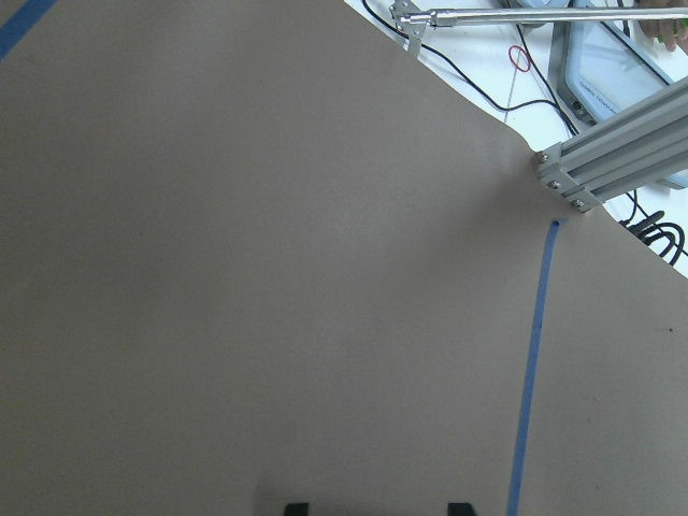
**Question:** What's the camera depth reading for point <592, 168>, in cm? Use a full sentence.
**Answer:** The camera sees point <592, 168> at a depth of 42.8 centimeters.

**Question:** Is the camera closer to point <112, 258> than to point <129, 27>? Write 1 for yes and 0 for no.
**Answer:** 1

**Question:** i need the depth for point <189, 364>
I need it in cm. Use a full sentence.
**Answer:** From the viewpoint of this photo, point <189, 364> is 25.9 centimeters away.

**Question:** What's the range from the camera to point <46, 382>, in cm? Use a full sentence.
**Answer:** The camera depth at point <46, 382> is 22.6 centimeters.

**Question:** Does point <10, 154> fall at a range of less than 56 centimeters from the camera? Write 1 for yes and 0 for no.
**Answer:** 1

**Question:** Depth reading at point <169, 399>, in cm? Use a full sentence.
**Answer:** From the look of it, point <169, 399> is 25.0 centimeters from the camera.

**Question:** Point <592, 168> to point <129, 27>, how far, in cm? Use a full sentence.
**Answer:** From point <592, 168> to point <129, 27> it is 37.0 centimeters.

